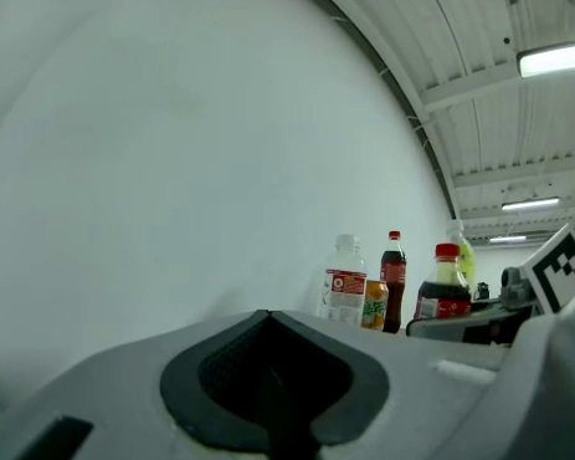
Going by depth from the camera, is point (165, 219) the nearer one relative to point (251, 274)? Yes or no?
Yes.

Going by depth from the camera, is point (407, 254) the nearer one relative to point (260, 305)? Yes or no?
No.

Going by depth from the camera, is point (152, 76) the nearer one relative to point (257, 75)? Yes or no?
Yes.

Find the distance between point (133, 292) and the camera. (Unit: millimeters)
243

